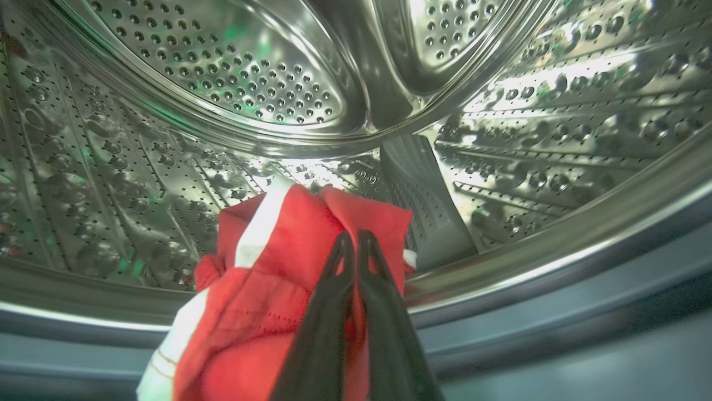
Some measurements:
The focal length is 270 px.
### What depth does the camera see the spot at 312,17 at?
28 cm

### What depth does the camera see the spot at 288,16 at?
28 cm

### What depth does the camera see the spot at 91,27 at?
27 cm

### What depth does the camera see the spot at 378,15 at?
28 cm

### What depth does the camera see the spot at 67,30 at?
26 cm

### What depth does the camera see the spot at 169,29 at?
28 cm

